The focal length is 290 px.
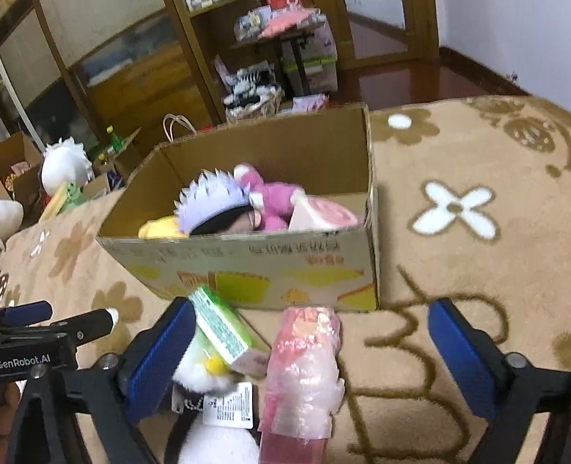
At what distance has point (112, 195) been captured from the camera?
20.44 inches

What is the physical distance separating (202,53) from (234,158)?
3.611 ft

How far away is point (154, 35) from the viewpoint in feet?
3.47

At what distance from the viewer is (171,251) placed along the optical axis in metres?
0.20

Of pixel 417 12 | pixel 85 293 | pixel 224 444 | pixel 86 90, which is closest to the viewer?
pixel 224 444

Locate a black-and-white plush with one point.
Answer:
(220, 460)

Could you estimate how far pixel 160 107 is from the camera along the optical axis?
1327mm

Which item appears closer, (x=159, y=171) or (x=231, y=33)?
(x=159, y=171)

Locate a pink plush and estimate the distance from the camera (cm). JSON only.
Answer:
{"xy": [267, 203], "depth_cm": 27.8}

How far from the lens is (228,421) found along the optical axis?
0.653ft

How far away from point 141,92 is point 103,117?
286mm

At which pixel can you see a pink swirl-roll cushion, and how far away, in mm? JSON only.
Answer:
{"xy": [328, 217], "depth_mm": 216}

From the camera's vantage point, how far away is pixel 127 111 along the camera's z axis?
1.31 metres

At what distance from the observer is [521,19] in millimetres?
733

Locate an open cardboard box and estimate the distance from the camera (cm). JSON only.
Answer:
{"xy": [267, 264], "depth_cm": 19.2}

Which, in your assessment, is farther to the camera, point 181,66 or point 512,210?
point 181,66

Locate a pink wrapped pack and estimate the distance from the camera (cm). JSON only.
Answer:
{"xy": [305, 380], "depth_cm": 18.7}

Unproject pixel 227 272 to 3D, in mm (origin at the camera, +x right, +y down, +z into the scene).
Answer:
(-43, 30, 213)

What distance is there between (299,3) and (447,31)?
3.571 feet

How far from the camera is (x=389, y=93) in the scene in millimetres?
1418

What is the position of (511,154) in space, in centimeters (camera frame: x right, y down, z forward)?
(28.3, -9.6, 27.1)

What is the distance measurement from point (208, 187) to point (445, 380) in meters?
0.26

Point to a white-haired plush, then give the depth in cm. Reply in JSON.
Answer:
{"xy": [213, 207], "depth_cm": 25.0}
